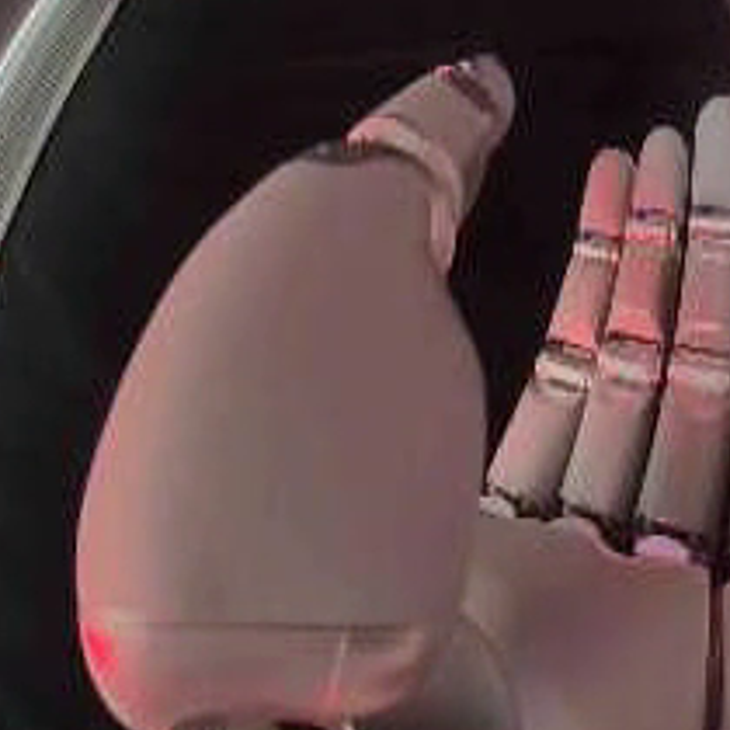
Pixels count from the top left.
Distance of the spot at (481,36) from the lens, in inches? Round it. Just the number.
31
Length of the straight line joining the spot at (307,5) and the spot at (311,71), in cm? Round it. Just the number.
18
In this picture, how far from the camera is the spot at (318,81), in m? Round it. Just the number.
0.91
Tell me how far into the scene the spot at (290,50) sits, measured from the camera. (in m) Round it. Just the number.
0.95
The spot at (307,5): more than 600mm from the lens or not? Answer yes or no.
Yes
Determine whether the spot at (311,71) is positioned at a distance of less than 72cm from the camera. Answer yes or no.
No
